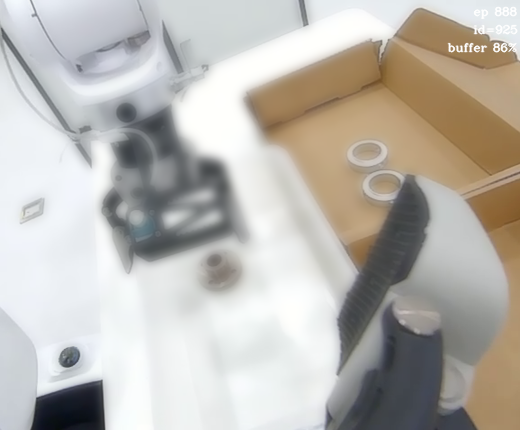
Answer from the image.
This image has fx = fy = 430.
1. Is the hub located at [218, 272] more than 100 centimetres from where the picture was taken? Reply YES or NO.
NO
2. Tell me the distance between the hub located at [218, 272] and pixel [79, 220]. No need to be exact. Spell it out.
one hundred thirty-five centimetres
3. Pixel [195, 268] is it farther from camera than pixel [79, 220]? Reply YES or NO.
NO
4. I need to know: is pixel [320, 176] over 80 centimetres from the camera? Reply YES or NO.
NO
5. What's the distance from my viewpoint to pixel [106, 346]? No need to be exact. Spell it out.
fifty centimetres
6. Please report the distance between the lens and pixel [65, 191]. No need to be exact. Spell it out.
one hundred eighty-two centimetres
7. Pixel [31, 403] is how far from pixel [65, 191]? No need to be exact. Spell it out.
one hundred forty-eight centimetres
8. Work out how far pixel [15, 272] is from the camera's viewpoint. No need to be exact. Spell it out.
one hundred fifty-seven centimetres
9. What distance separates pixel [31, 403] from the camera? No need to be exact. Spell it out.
fifty-one centimetres
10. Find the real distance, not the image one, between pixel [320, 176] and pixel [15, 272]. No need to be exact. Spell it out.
one hundred forty-five centimetres
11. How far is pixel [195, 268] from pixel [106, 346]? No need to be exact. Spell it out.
fourteen centimetres
